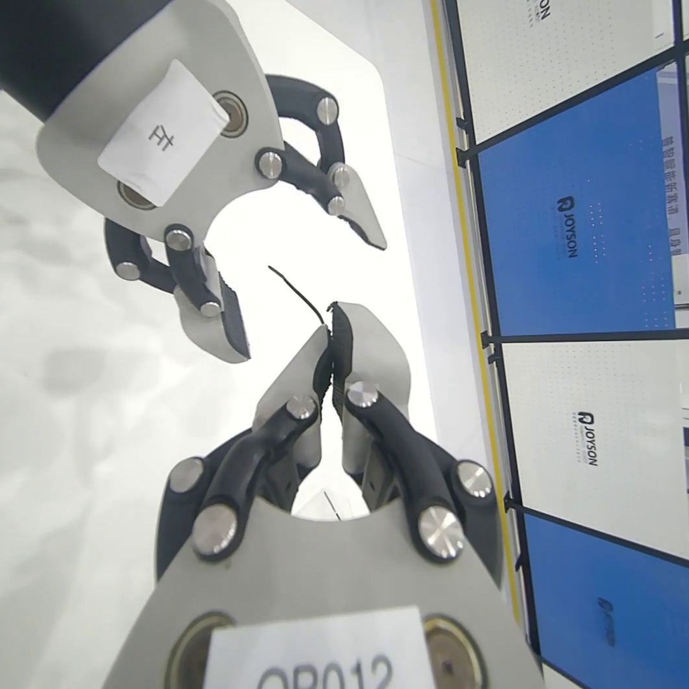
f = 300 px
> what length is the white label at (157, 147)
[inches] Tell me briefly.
The longest visible dimension of the white label at (157, 147) is 1.5 inches.
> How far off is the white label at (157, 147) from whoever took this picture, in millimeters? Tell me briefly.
The distance between the lens and the white label at (157, 147) is 90 millimeters.
